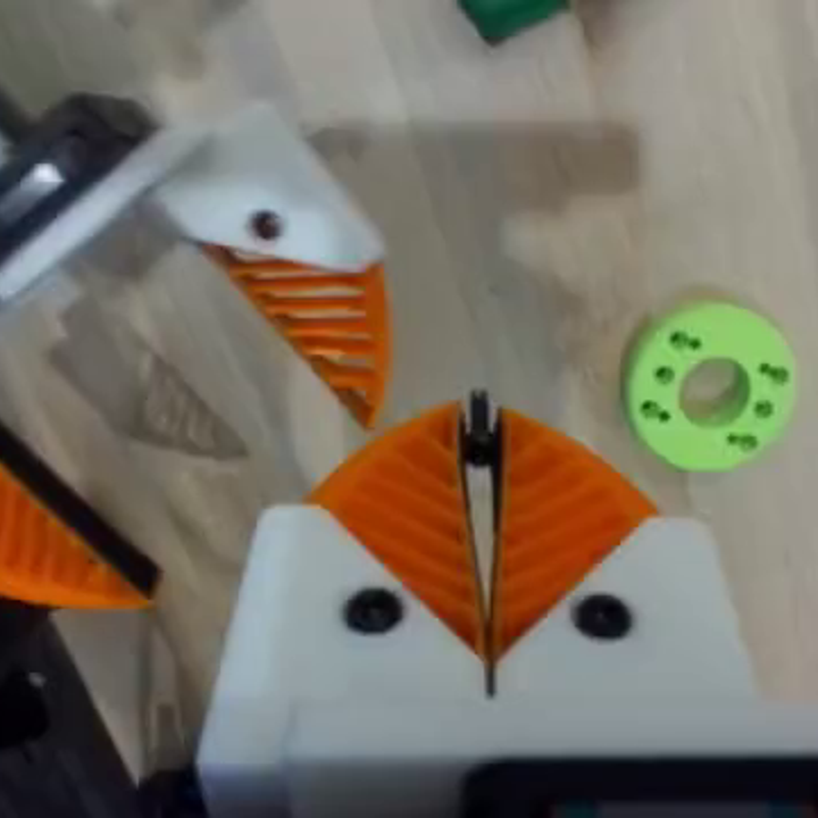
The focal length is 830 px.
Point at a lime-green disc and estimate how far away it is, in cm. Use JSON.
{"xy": [707, 435], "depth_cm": 43.3}
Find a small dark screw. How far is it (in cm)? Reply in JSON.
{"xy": [373, 605], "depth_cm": 14.0}
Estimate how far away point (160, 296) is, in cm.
40.8
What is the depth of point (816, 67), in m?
0.404
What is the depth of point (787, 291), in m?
0.435
